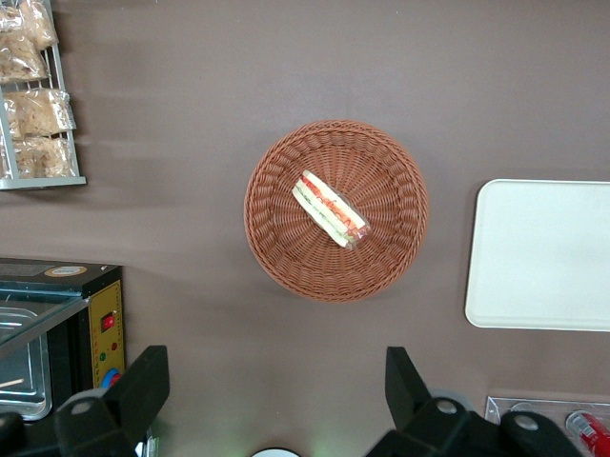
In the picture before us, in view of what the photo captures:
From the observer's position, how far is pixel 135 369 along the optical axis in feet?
0.41

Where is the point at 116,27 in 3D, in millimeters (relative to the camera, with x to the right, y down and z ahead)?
(-314, -340, 603)

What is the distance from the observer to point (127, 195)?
655 millimetres

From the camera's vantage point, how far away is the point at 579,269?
25.36 inches

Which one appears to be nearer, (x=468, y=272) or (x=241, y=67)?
(x=241, y=67)

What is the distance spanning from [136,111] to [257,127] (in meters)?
0.21

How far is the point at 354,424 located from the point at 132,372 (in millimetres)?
699

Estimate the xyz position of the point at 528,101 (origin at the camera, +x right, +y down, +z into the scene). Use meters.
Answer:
(0.360, -0.216, 0.599)

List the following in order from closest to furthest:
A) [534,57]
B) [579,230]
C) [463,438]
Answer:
[463,438] → [534,57] → [579,230]

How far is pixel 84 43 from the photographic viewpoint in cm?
61.0

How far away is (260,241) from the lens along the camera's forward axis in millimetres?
618

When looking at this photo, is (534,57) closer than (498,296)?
Yes

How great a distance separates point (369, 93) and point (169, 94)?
13.19 inches

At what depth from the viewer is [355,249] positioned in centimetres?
64.6

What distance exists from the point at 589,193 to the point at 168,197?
2.371 ft

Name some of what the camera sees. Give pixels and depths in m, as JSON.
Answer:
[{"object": "cream-white tray", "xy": [543, 255], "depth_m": 0.642}, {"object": "round reddish-brown wicker basket", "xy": [276, 248], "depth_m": 0.642}, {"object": "yellow panel", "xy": [100, 328], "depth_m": 0.611}, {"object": "sandwich", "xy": [329, 208], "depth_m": 0.552}]

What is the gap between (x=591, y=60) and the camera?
584mm

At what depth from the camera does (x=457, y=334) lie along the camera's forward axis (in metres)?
0.68
